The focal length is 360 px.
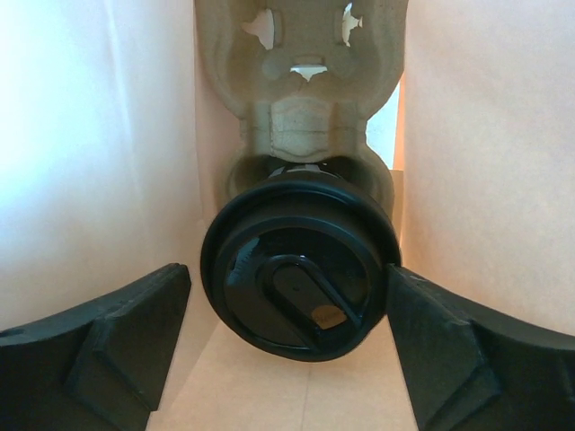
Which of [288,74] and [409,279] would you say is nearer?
[409,279]

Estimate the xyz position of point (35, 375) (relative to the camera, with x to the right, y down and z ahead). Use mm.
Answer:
(-43, 28, 60)

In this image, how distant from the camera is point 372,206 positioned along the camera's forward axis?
0.468 ft

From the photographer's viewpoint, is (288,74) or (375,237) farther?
(288,74)

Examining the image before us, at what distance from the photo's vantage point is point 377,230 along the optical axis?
0.143 m

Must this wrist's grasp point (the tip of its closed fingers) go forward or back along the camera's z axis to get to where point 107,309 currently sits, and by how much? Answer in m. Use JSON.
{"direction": "back", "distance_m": 0.057}

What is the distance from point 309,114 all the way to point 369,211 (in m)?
0.071

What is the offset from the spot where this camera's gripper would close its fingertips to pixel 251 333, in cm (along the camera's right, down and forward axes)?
(-1.2, 3.4, 0.6)

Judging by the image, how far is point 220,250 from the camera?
147 mm

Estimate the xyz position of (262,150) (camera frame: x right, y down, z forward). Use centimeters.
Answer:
(-1.3, -3.5, 19.6)

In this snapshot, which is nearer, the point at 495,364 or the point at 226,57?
the point at 495,364

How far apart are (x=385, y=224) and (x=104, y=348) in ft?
0.347

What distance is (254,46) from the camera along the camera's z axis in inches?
7.22

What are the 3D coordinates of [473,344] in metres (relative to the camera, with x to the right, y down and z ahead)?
(0.042, 0.029, 0.078)

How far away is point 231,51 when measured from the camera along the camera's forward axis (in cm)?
17.8

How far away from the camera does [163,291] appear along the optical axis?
0.123 m

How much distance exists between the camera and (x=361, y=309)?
5.64 inches

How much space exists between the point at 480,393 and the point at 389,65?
0.154 metres

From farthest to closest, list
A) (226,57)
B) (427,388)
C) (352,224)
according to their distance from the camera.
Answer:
(226,57)
(352,224)
(427,388)

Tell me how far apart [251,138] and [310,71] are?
4.8cm

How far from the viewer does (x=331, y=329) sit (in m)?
0.151

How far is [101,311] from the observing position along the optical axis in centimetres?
9.1

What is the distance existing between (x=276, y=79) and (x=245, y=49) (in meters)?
0.022

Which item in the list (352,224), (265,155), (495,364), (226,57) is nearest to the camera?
(495,364)

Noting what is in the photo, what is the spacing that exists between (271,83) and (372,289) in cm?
12.0

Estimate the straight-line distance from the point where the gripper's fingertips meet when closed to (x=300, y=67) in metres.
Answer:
0.106

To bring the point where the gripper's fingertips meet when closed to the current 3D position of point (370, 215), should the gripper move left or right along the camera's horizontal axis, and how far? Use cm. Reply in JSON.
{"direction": "right", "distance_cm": 3.7}
